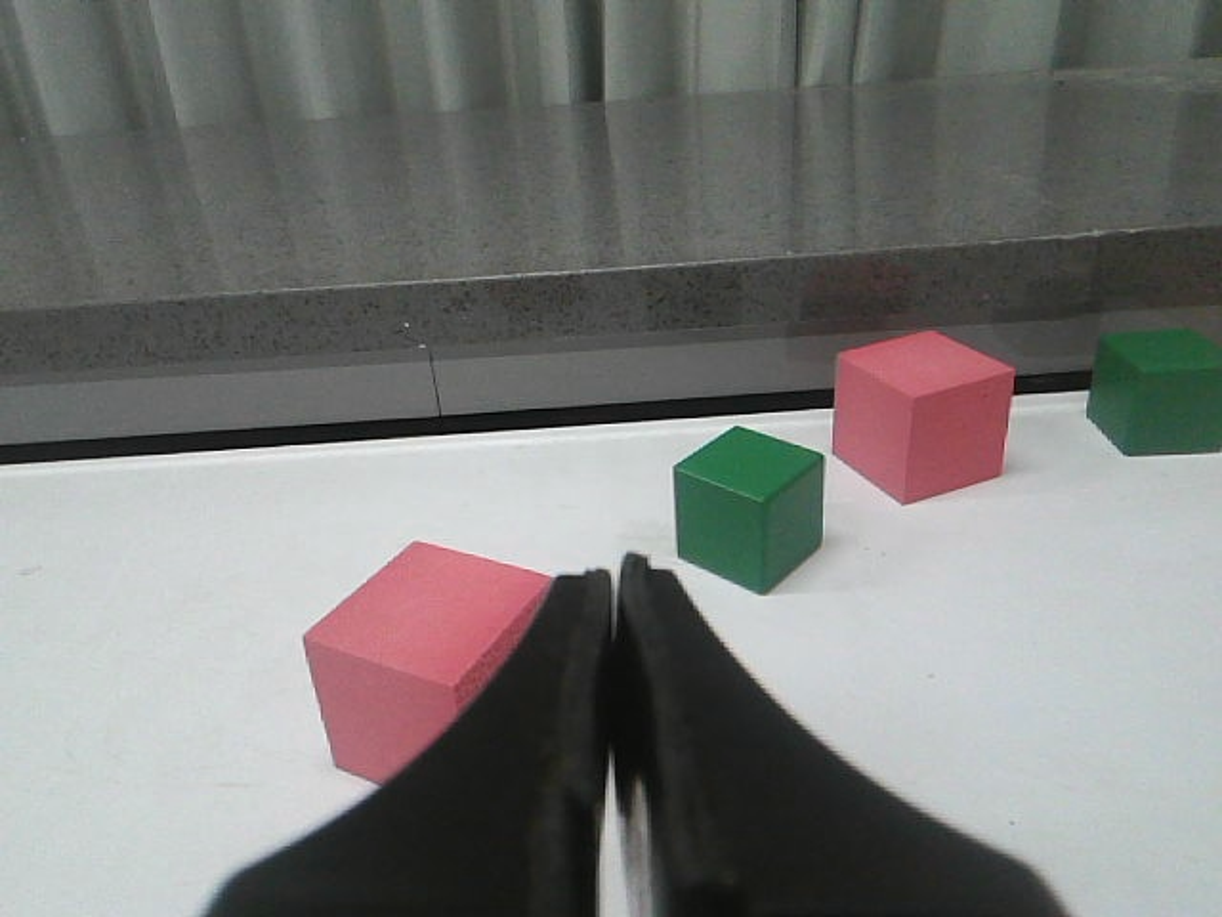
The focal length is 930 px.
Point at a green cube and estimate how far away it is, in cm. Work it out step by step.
Position in the image: (749, 509)
Edge pixels: (744, 585), (750, 430)
Apparent span = sqrt((750 - 744)^2 + (585 - 430)^2) = 155 px
True span ≈ 6.9 cm
Depth = focal length * true span / apparent span = 930 * 6.9 / 155 = 41.4 cm
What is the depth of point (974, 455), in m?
0.46
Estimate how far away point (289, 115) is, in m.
1.07
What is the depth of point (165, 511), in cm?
49.3
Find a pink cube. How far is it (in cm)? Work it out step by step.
Position in the image: (424, 650)
Edge pixels: (326, 730), (494, 563)
Apparent span = sqrt((494 - 326)^2 + (730 - 563)^2) = 237 px
True span ≈ 7.8 cm
Depth = focal length * true span / apparent span = 930 * 7.8 / 237 = 30.6 cm
